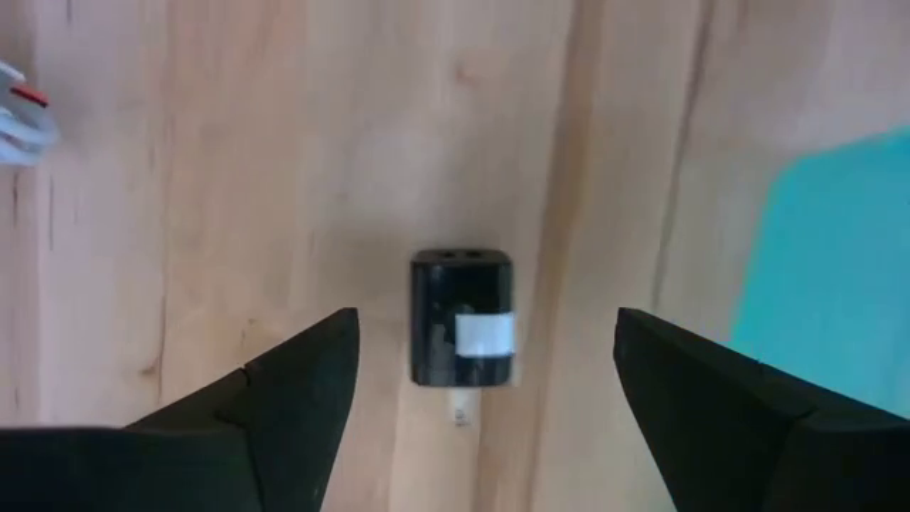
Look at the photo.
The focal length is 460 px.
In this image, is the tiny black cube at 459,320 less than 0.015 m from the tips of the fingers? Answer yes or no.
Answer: no
